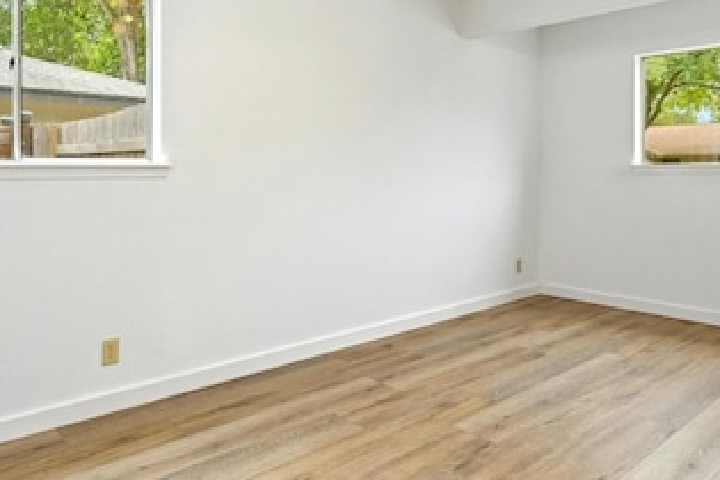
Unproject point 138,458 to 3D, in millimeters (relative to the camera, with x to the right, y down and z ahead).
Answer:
(-892, 855, 2549)

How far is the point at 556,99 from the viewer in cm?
525

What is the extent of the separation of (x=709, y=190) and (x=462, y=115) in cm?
186

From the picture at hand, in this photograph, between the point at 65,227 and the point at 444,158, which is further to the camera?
the point at 444,158

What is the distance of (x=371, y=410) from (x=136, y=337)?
3.91 feet

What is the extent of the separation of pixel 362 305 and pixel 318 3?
1959 mm

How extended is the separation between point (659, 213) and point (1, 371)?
14.5 ft

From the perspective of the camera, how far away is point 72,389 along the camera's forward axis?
284 cm

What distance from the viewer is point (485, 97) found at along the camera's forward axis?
4.86 meters

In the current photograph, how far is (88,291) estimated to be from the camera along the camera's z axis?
2831mm

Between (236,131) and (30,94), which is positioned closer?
(30,94)

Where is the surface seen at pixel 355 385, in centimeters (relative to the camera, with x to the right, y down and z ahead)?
(-3, 75, 335)

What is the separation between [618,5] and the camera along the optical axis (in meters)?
3.69

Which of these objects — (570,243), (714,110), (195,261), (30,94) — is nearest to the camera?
(30,94)

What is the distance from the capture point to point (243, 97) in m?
3.29

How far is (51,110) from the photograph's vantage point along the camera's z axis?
105 inches

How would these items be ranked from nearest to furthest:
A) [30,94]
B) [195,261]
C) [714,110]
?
[30,94]
[195,261]
[714,110]

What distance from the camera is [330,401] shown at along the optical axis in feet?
10.3

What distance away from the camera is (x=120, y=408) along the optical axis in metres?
2.99

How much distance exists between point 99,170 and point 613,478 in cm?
251

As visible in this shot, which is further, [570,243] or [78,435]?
[570,243]

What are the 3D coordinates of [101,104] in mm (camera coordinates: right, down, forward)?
(-1242, -665, 2839)

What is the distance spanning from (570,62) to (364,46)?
2170 mm
